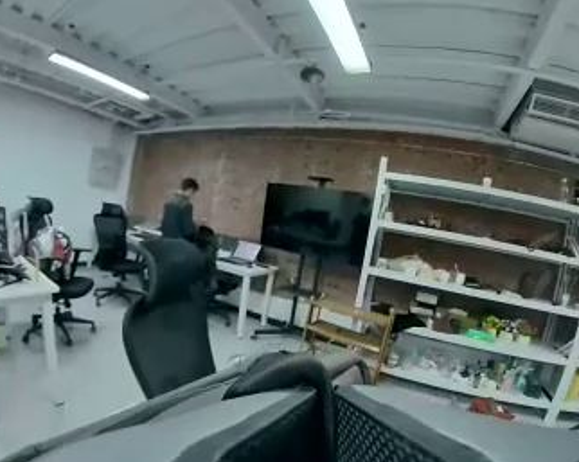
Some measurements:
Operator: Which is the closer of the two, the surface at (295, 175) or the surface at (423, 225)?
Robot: Of the surface at (295, 175) and the surface at (423, 225), the one in front from the camera's view is the surface at (423, 225).
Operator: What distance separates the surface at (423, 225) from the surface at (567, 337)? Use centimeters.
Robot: From the surface at (423, 225) to the surface at (567, 337) it is 200 cm.
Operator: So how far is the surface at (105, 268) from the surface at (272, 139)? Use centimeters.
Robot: The distance from the surface at (105, 268) to the surface at (272, 139) is 268 cm.
